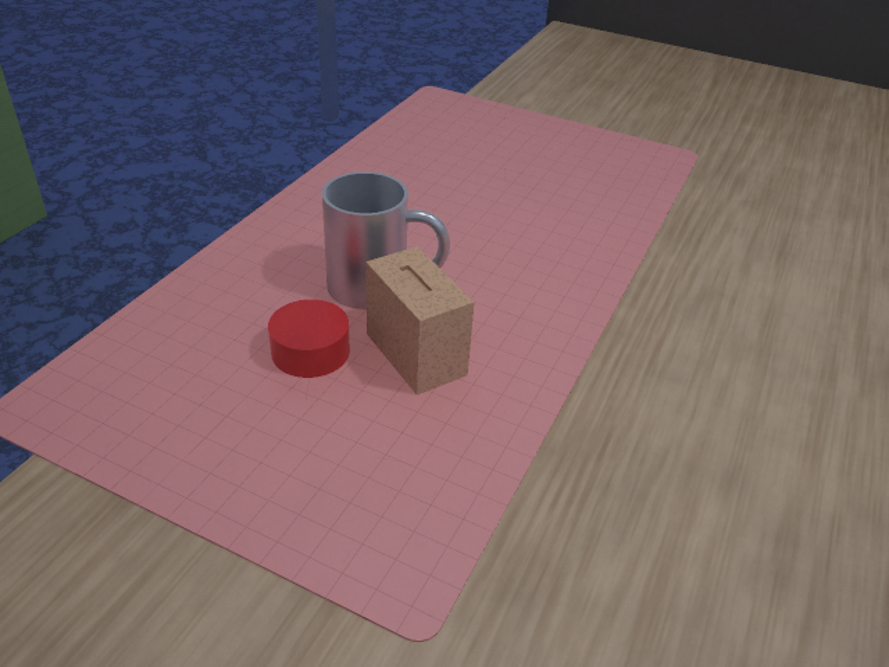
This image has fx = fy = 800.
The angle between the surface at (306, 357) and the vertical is 0°.
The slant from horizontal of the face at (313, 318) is 0°.
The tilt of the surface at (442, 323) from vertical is 0°.
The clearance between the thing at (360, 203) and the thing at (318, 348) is 3.2 cm.
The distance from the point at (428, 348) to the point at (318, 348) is 8.3 cm.
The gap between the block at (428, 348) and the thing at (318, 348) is 1.8 cm.
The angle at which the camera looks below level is 40°.
